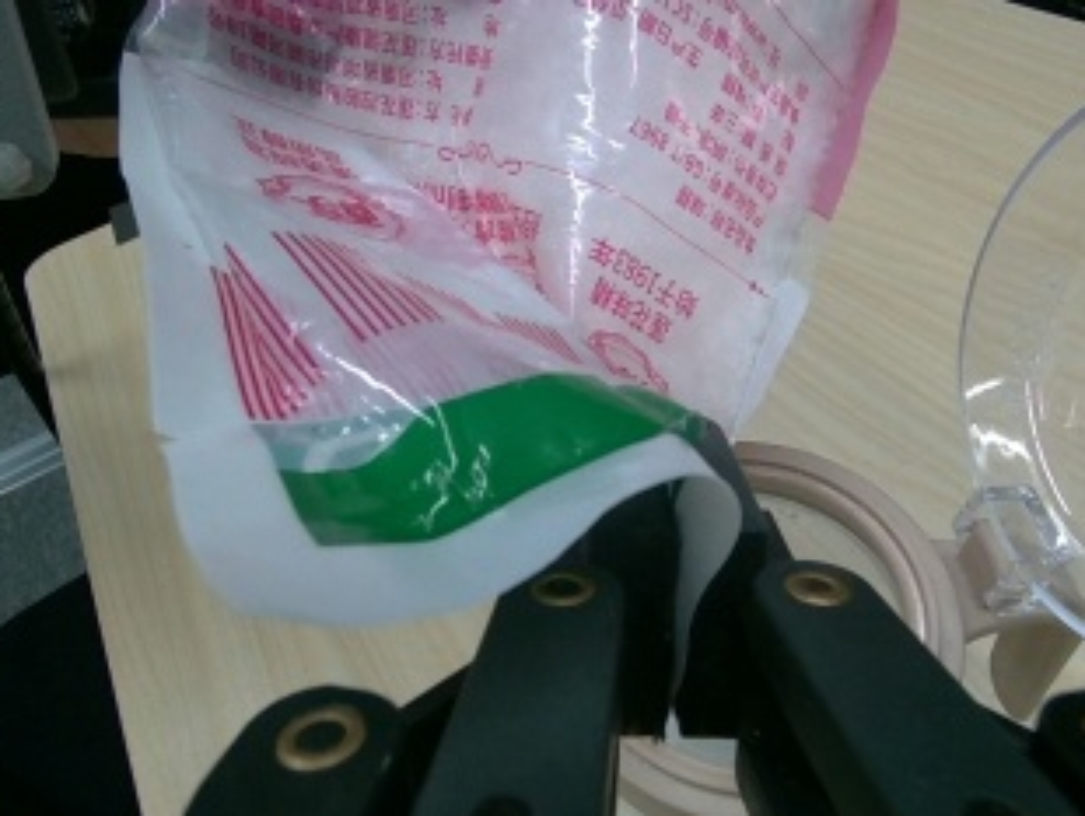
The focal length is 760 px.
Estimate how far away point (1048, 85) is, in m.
0.414
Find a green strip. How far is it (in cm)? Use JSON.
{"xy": [491, 443], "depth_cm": 7.2}
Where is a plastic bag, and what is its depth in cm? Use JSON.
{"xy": [411, 415], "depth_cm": 7.2}
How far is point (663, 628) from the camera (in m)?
0.081
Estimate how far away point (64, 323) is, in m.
0.408
